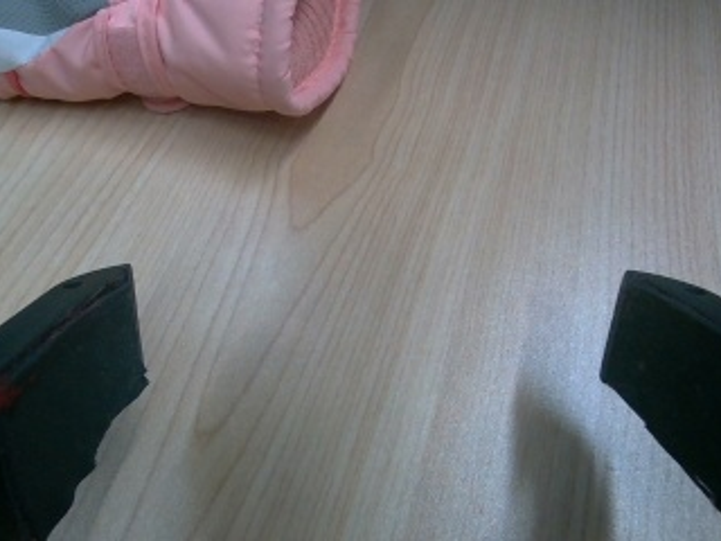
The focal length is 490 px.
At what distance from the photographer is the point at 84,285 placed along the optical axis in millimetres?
77

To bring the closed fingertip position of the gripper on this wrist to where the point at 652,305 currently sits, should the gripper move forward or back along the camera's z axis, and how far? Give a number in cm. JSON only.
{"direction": "back", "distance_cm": 3.4}

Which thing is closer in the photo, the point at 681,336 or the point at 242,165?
the point at 681,336

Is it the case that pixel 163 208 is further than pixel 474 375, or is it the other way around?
pixel 163 208

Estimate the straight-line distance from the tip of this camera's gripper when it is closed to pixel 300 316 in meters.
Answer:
0.02

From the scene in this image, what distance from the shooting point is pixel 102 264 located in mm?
130

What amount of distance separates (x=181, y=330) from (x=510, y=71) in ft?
0.45

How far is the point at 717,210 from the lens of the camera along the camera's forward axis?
138 millimetres

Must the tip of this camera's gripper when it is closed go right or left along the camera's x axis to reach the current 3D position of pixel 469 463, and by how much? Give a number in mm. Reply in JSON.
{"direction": "right", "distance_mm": 21}

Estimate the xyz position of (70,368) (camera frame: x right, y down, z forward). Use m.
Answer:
(-0.041, 0.014, 0.066)

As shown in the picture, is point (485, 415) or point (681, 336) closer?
point (681, 336)

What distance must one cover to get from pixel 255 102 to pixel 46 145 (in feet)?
0.25

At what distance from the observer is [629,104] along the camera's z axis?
0.16m

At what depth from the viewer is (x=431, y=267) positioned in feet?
0.42

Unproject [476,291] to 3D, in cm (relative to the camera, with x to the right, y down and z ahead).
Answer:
(2.9, 0.5, 12.5)

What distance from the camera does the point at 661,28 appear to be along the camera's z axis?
18.2cm

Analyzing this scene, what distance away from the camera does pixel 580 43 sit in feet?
0.59

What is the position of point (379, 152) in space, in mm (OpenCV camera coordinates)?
(6, -36, 152)

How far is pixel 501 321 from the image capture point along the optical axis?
0.397ft

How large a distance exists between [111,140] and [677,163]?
0.17 metres

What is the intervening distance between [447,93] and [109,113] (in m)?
0.12

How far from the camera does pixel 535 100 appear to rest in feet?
0.54

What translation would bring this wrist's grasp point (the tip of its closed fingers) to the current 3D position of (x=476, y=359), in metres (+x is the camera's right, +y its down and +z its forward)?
(0.025, 0.013, 0.002)

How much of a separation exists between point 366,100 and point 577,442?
0.390 feet

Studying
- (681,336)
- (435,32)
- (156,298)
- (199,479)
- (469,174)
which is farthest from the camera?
(435,32)

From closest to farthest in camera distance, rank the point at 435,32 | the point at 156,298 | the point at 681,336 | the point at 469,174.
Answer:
the point at 681,336, the point at 156,298, the point at 469,174, the point at 435,32

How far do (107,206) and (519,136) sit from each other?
0.13m
